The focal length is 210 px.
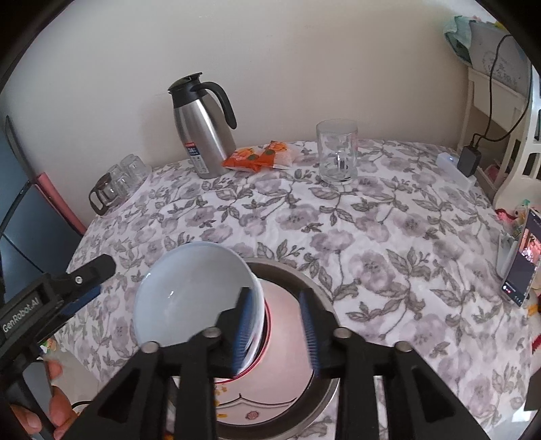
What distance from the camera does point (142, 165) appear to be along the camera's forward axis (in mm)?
602

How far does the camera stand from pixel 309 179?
1.393 feet

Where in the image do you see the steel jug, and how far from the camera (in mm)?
(203, 135), 427 mm

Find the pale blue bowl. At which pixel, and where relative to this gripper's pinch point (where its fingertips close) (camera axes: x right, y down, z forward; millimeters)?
(196, 291), offset (-71, 11, 46)

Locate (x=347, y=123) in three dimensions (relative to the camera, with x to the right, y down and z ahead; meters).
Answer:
(0.142, -0.225, 0.341)

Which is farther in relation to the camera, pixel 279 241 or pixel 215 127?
pixel 215 127

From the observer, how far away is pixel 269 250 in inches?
13.44

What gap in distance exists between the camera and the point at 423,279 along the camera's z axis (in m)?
0.25

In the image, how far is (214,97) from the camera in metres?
0.43

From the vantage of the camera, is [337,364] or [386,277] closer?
[337,364]

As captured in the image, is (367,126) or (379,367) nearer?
(379,367)

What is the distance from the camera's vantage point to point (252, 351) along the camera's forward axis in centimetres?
13.5

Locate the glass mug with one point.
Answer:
(336, 152)

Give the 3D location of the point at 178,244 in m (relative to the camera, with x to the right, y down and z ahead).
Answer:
(-0.198, 0.011, 0.397)

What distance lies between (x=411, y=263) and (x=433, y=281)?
0.05 m

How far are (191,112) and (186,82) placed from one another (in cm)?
7.7

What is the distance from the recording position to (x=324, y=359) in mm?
65

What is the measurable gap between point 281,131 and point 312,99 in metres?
0.13

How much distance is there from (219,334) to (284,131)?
1.910 feet

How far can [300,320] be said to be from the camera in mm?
210

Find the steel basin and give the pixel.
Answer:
(321, 294)
